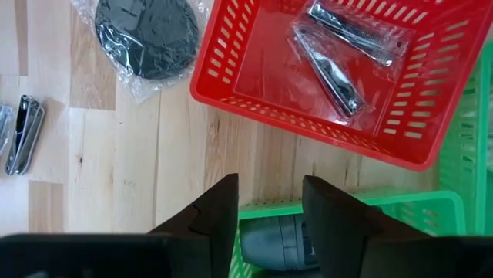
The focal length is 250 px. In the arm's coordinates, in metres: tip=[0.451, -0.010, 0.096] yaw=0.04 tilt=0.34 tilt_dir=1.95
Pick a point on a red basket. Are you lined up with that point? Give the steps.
Red basket: at (309, 132)
Going straight down, the gripper lands at: (273, 157)
Error right in the image ≈ 0.022 m
Error up in the image ≈ 0.022 m
Image right, in the arm's axes = (cos(yaw), sin(yaw)) = (cos(0.04), sin(0.04)) = (0.999, 0.040)
Image up, in the arm's axes = (-sin(yaw), cos(yaw)) = (-0.040, 0.999)
Move = error right × image right + error up × image up = 0.022 × (0.999, 0.040) + 0.022 × (-0.040, 0.999) = (0.021, 0.023) m
New position = tip + move = (0.451, -0.010) + (0.021, 0.023) = (0.472, 0.013) m
Length of the move = √(0.021² + 0.023²) = 0.031 m
Lined up (within 0.02 m)? 0.031 ≥ 0.02, so no
